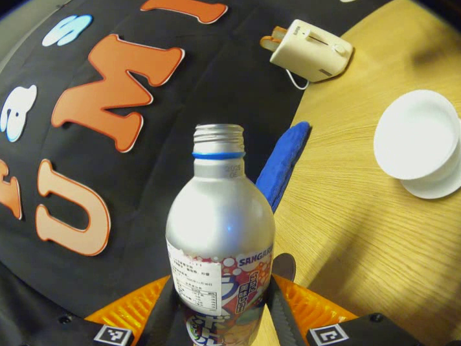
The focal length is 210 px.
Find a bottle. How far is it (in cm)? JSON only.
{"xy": [221, 220], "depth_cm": 9.3}
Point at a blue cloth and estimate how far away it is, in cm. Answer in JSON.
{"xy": [273, 178], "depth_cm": 46.9}
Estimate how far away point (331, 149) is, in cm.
30.6
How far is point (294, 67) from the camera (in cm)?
42.1
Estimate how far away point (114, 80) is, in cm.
46.8
